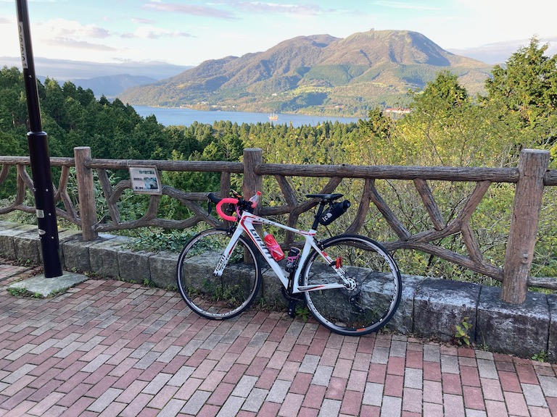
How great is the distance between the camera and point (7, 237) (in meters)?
5.63

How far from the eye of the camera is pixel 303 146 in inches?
395

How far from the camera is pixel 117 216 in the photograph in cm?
531

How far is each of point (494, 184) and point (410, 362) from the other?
437 cm

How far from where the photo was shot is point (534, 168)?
324cm

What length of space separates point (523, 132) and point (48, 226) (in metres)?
7.19

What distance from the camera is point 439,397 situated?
2838 millimetres

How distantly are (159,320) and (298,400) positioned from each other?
5.51 ft

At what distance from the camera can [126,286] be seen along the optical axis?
4.81m

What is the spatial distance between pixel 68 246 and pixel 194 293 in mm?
1846

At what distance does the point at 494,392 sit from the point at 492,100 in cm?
590

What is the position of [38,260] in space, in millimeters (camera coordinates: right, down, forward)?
(-2931, 641, 5469)

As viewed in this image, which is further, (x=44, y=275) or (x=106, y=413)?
(x=44, y=275)

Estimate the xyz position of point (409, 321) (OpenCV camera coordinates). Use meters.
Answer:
(1.06, 0.91, 3.64)

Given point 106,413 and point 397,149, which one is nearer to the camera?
point 106,413

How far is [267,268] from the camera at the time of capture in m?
4.25

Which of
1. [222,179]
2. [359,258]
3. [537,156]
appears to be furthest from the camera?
[359,258]

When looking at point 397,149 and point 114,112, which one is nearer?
point 397,149

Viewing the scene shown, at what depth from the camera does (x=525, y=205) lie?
330cm

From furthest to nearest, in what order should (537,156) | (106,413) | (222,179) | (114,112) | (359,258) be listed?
(114,112) → (359,258) → (222,179) → (537,156) → (106,413)

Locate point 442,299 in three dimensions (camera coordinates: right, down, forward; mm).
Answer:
(1303, 722, 3557)

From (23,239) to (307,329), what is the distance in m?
3.85

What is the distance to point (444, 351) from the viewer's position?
3.40m
